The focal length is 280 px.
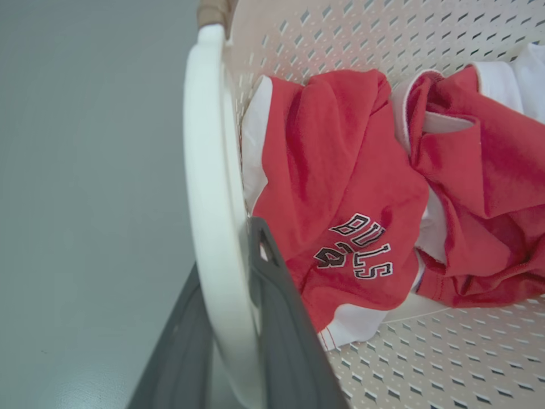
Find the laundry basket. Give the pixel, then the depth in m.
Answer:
[441,353], 0.186 m

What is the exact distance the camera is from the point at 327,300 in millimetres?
180

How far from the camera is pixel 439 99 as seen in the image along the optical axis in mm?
195

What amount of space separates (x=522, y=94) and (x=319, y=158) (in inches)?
5.99

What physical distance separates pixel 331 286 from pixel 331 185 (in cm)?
7.2

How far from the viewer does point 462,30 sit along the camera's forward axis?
7.04 inches

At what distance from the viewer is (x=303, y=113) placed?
0.498ft

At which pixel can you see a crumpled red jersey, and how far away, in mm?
[338,187], 149 mm

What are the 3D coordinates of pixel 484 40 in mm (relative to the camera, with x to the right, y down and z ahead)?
(134, -104, 189)

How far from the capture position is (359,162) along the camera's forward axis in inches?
6.38

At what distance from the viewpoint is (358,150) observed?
0.161m

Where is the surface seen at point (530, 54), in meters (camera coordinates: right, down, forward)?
(0.167, -0.097, 0.192)

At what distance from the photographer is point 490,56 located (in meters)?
0.200

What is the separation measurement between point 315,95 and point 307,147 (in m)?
0.029

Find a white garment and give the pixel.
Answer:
(531, 73)

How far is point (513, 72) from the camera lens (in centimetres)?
19.2

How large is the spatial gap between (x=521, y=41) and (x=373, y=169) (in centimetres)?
13.9
